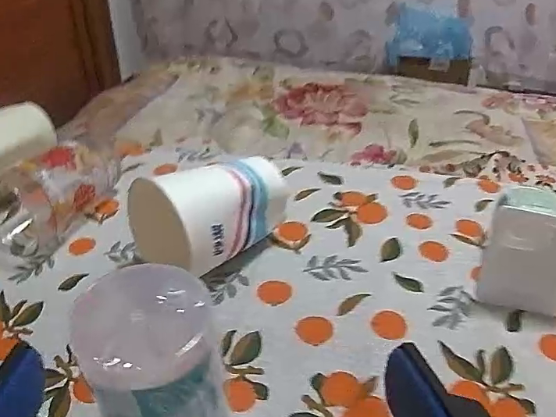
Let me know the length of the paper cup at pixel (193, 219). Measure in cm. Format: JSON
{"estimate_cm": 9.9}
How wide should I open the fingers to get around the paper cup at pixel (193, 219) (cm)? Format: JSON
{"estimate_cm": 5.8}
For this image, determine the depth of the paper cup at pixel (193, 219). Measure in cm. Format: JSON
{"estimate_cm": 26.0}
